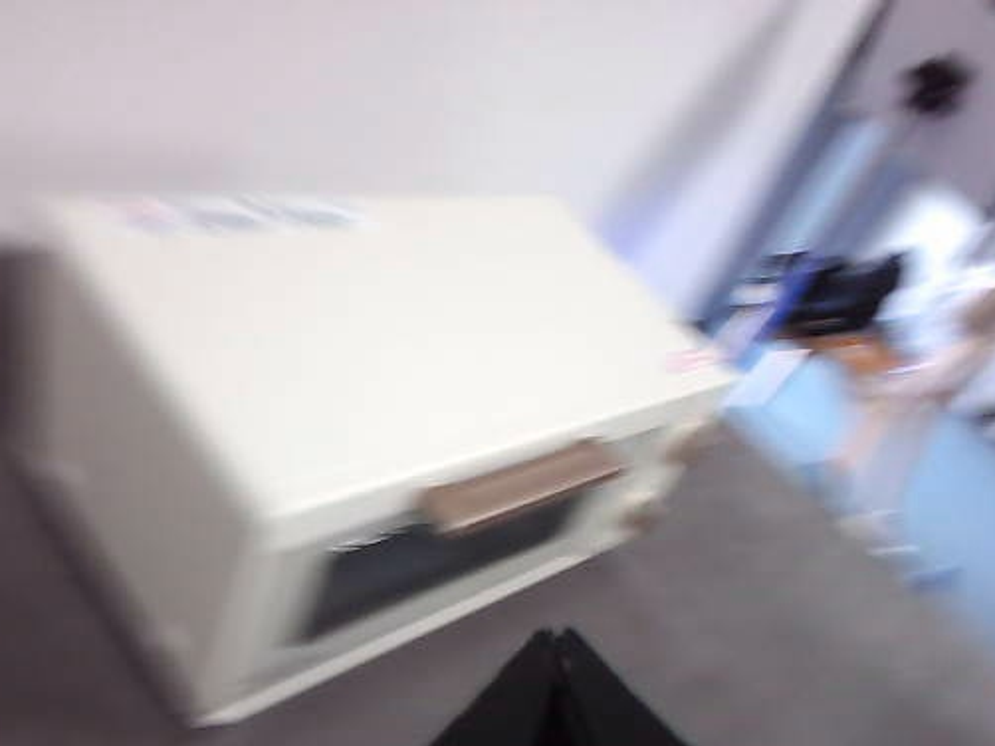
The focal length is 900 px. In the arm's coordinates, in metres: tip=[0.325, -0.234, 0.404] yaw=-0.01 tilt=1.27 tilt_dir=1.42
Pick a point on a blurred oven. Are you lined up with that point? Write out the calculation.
Blurred oven: at (363, 415)
Where the gripper would land if lowered vertically: below the image
Error right in the image ~ -0.024 m
Error up in the image ~ 0.265 m
Image right, in the arm's axes = (cos(yaw), sin(yaw)) = (cos(-0.01), sin(-0.01)) = (1.000, -0.010)
Image up, in the arm's axes = (-sin(yaw), cos(yaw)) = (0.010, 1.000)
Move = error right * image right + error up * image up = -0.024 * (1.000, -0.010) + 0.265 * (0.010, 1.000) = (-0.021, 0.265) m
Target = tip + move = (0.325, -0.234) + (-0.021, 0.265) = (0.304, 0.031) m
Length of the move = sqrt((-0.021)**2 + 0.265**2) = 0.266 m
Lined up (within 0.02 m)? 0.266 >= 0.02, so no
